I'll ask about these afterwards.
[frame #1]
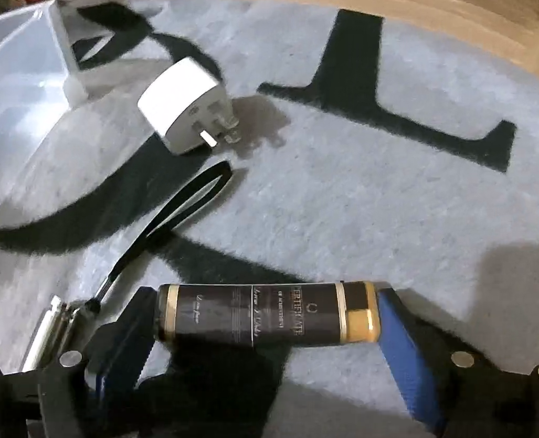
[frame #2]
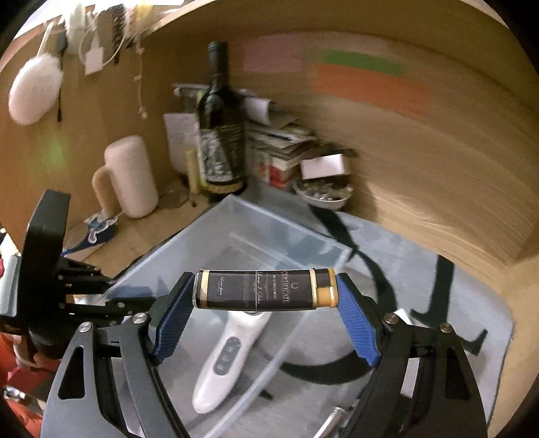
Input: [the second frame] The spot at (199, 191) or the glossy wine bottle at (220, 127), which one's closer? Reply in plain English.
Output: Of the glossy wine bottle at (220, 127) and the spot at (199, 191), the one in front from the camera's view is the glossy wine bottle at (220, 127).
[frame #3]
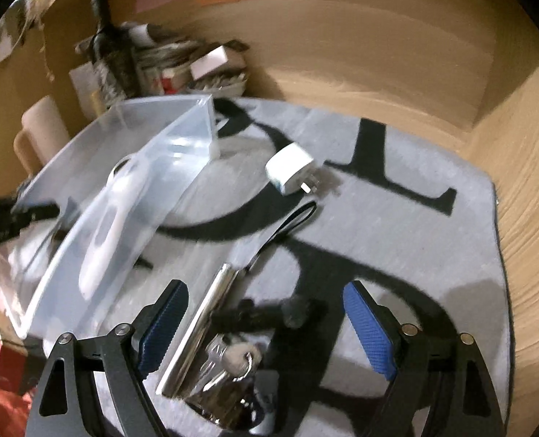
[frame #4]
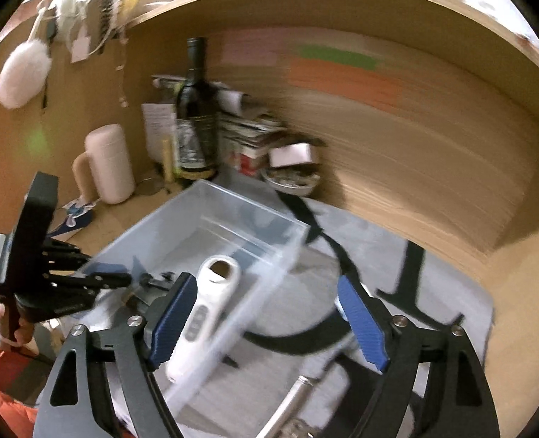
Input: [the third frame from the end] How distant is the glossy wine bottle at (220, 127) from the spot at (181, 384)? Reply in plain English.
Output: The spot at (181, 384) and the glossy wine bottle at (220, 127) are 32.0 centimeters apart.
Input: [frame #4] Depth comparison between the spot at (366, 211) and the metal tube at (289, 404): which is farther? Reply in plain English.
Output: Comparing the metal tube at (289, 404) and the spot at (366, 211), the more distant object is the spot at (366, 211).
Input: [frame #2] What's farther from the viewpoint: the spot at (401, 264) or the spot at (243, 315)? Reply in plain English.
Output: Comparing the spot at (243, 315) and the spot at (401, 264), the more distant object is the spot at (401, 264).
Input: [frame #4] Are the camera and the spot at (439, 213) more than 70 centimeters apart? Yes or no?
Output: No.
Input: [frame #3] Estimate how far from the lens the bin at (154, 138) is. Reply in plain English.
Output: The depth of the bin at (154, 138) is 15.2 centimeters.
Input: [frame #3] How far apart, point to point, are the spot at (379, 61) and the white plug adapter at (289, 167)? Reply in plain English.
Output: Straight-line distance, the spot at (379, 61) to the white plug adapter at (289, 167): 27.3 centimeters.
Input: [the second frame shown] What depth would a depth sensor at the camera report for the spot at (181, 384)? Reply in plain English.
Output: Along the camera's viewing axis, the spot at (181, 384) is 15.3 centimeters out.
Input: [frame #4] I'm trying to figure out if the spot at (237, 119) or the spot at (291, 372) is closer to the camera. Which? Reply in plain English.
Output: Of the spot at (237, 119) and the spot at (291, 372), the lower depth value goes to the spot at (291, 372).
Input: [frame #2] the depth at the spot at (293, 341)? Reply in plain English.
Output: The distance between the lens and the spot at (293, 341) is 19.7 centimeters.
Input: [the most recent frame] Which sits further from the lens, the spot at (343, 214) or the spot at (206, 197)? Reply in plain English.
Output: Of the two, the spot at (206, 197) and the spot at (343, 214), the farther is the spot at (343, 214).
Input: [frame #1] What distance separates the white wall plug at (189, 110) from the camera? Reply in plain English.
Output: The distance from the camera to the white wall plug at (189, 110) comes out to 13.8 centimeters.
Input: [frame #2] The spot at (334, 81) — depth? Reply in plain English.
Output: Judging by eye, the spot at (334, 81) is 29.3 centimeters from the camera.
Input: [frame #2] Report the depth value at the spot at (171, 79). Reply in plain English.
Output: Seen from the camera, the spot at (171, 79) lies at a depth of 32.8 centimeters.
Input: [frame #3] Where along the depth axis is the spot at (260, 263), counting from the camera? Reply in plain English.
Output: Along the camera's viewing axis, the spot at (260, 263) is 16.9 centimeters out.
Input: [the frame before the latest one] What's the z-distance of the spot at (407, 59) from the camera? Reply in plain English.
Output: Measured from the camera, the spot at (407, 59) is 23.7 centimeters away.
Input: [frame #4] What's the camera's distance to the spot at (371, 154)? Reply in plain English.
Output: Relative to the camera, the spot at (371, 154) sits at a depth of 36.1 centimeters.
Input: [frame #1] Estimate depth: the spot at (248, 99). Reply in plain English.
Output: The range from the camera to the spot at (248, 99) is 18.2 centimeters.
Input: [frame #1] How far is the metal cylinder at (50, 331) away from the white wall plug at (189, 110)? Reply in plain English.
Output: The estimated distance from the white wall plug at (189, 110) to the metal cylinder at (50, 331) is 11.2 centimeters.
